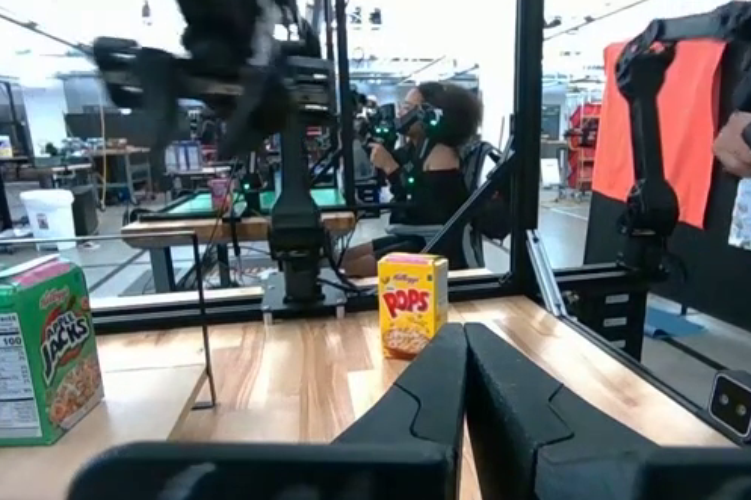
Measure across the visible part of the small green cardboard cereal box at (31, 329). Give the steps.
True span ≈ 13.4 cm
Edges: (16, 266), (57, 440)
Apparent span = √((57 − 16)² + (440 − 266)²) = 179 px
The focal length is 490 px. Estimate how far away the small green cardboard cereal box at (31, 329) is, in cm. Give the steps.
Depth = focal length × true span ÷ apparent span = 490 × 13.4 ÷ 179 = 36.7 cm
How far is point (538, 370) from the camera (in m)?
0.081
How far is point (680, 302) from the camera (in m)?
2.842
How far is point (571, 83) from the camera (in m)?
4.682
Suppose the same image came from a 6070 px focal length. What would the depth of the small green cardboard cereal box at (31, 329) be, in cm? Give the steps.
Depth = focal length × true span ÷ apparent span = 6070 × 13.4 ÷ 179 = 454.4 cm
